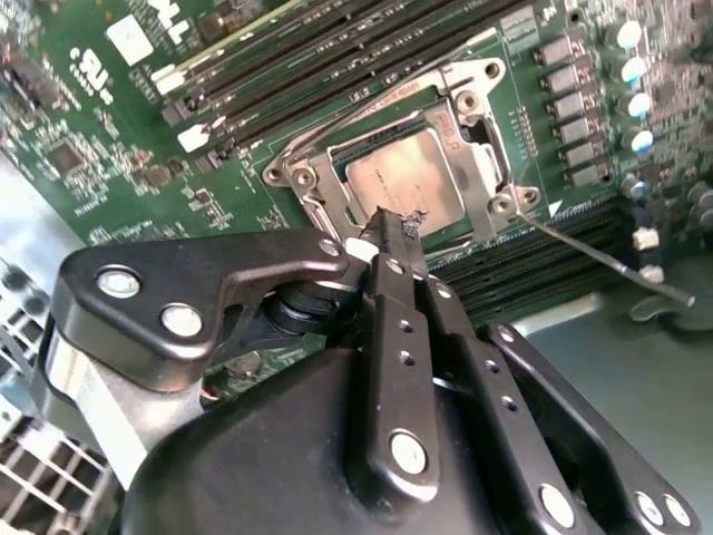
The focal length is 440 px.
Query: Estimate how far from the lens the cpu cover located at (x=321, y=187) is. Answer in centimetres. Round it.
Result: 18 centimetres
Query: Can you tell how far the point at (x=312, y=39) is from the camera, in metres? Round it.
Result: 0.15 metres
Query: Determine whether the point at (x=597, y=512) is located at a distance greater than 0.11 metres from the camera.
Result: no
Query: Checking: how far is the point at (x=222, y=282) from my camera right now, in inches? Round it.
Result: 3 inches
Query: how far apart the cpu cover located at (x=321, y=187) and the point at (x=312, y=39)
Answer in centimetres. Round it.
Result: 5 centimetres
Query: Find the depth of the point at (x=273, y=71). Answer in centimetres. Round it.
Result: 16 centimetres
